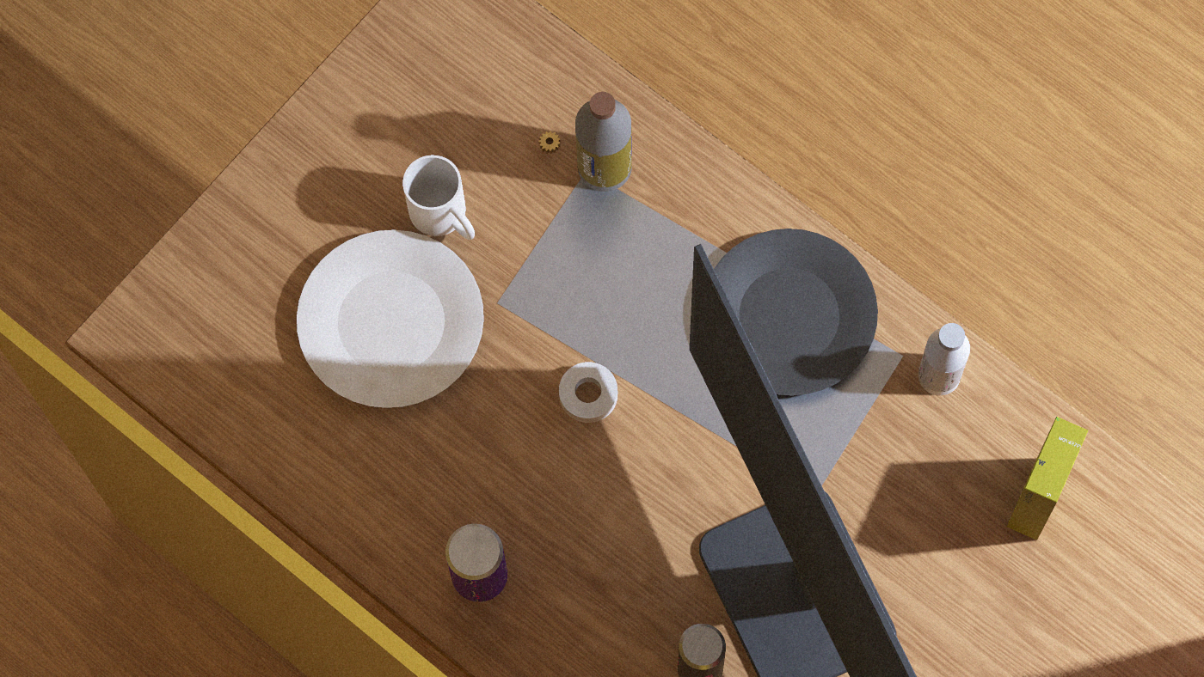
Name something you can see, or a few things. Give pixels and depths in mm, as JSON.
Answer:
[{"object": "box", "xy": [1047, 478], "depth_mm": 3372}, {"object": "bottle", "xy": [943, 360], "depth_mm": 3475}]

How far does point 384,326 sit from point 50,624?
0.875m

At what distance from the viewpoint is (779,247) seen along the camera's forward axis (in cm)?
363.5

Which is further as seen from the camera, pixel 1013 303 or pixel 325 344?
pixel 1013 303

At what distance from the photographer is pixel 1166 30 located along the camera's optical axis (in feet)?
14.598

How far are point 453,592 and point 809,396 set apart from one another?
0.486 metres

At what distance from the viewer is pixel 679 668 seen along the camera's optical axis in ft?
11.276

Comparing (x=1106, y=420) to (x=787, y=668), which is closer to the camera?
(x=787, y=668)

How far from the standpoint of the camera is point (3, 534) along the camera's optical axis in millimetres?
4238

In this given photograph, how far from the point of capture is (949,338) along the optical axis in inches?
135.69

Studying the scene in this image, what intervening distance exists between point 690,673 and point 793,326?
1.537ft

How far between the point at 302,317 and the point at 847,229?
1.047 m

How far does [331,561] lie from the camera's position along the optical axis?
3541 mm

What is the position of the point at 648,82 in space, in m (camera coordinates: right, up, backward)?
(0.068, 0.380, -4.436)

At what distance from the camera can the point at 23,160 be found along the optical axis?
4.411 meters

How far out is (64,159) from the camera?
4.411 m

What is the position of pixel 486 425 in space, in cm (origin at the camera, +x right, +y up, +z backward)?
(-13.8, -10.4, -358.5)
